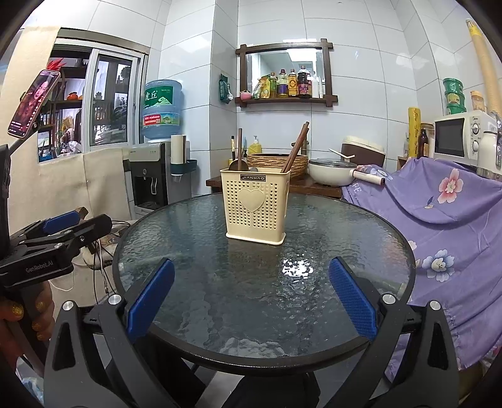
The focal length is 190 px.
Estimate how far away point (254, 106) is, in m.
1.390
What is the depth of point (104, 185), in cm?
93.6
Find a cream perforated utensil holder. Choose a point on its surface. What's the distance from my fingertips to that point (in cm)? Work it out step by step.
Where the fingertips would meet: at (251, 255), depth ≈ 12.9 cm
Cream perforated utensil holder: at (255, 199), depth ≈ 39.4 cm
Ahead = object depth - fingertip depth = 39.4 - 12.9 = 26.5 cm
Right of the fingertips ≈ 0.9 cm
Down from the fingertips ≈ -4.3 cm
Distance = sqrt(ahead^2 + right^2 + down^2) = sqrt(26.5^2 + 0.9^2 + (-4.3)^2) = 26.9 cm
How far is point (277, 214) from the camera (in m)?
0.390
